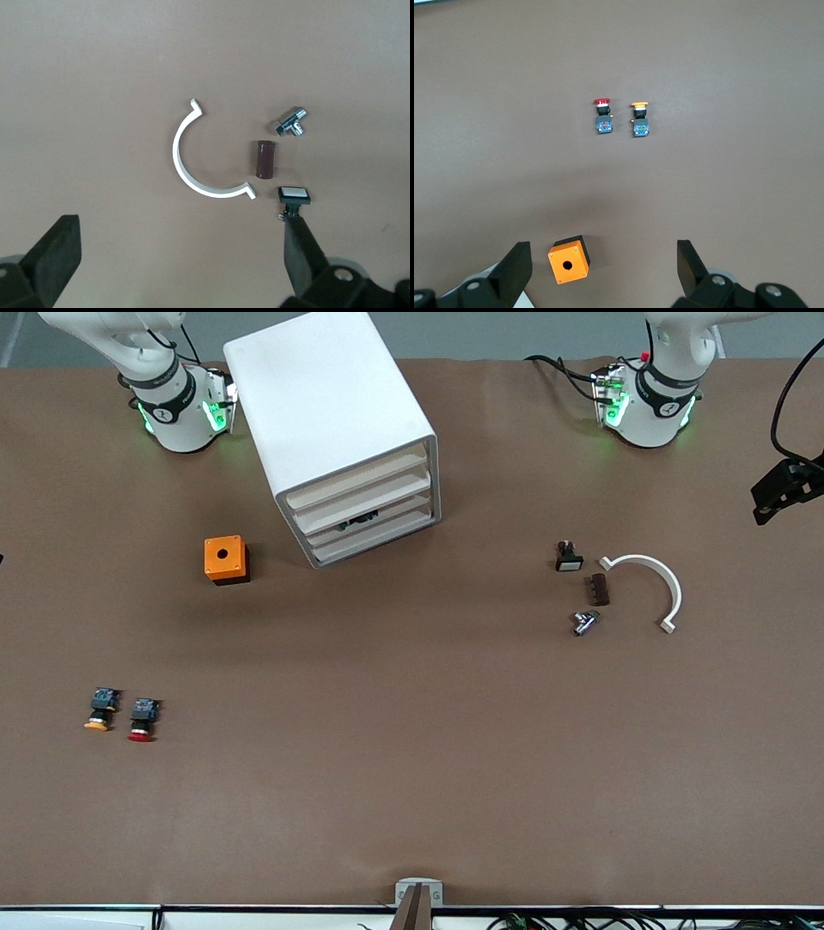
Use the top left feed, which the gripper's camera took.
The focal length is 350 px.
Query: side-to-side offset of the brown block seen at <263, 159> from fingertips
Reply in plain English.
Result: With respect to the gripper tips, the lateral displacement of the brown block seen at <263, 159> is 11 cm right.
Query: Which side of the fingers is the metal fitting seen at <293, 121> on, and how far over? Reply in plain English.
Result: The left/right displacement of the metal fitting seen at <293, 121> relative to the tool tip is 16 cm right.
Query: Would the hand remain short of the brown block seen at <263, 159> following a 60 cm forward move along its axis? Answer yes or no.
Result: No
